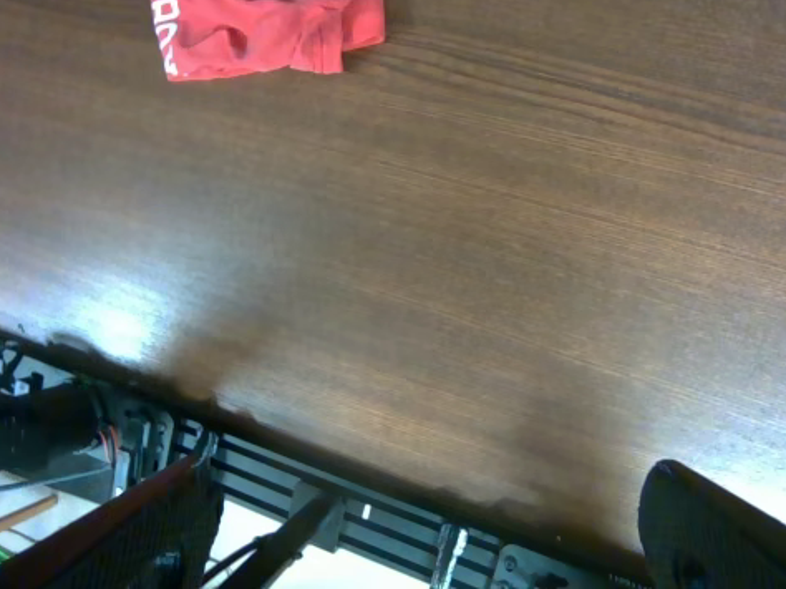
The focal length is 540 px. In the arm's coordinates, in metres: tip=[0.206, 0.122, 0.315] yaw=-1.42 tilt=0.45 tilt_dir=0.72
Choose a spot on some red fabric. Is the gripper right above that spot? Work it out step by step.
Red fabric: at (231, 34)
Spot straight below the gripper: (536, 314)
Gap right in the image ≈ -0.245 m
Gap up in the image ≈ 0.221 m
Image right, in the arm's axes = (cos(yaw), sin(yaw)) = (cos(-1.42), sin(-1.42)) = (0.150, -0.989)
Image up, in the arm's axes = (-sin(yaw), cos(yaw)) = (0.989, 0.150)
Move = gap right × image right + gap up × image up = -0.245 × (0.150, -0.989) + 0.221 × (0.989, 0.150) = (0.182, 0.275) m
Target = tip + move = (0.206, 0.122) + (0.182, 0.275) = (0.388, 0.397) m
Distance to move = √(0.182² + 0.275²) = 0.330 m
Lined up (within 0.02 m)? 0.330 ≥ 0.02, so no
